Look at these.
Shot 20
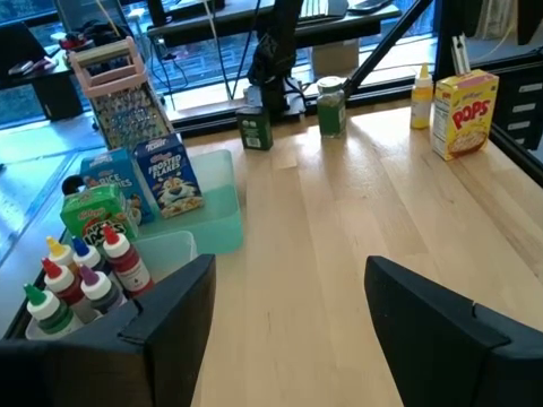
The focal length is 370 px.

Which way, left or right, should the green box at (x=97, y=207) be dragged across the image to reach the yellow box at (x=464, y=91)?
Right.

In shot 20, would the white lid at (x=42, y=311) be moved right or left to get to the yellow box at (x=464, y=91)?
Right.

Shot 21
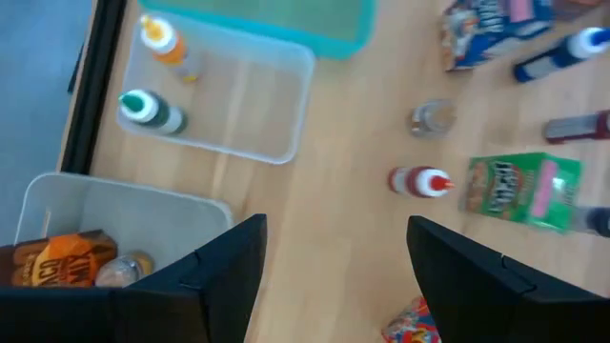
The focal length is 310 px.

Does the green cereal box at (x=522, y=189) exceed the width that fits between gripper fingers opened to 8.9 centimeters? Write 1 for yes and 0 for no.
0

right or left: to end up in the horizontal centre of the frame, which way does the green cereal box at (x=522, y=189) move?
Left.

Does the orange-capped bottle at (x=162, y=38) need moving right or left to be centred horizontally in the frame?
Right.

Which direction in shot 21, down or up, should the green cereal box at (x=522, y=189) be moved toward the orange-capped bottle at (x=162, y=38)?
Up.

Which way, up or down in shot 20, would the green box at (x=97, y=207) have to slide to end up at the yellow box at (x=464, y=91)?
Up.

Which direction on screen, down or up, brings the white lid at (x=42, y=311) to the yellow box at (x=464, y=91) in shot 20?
Up.

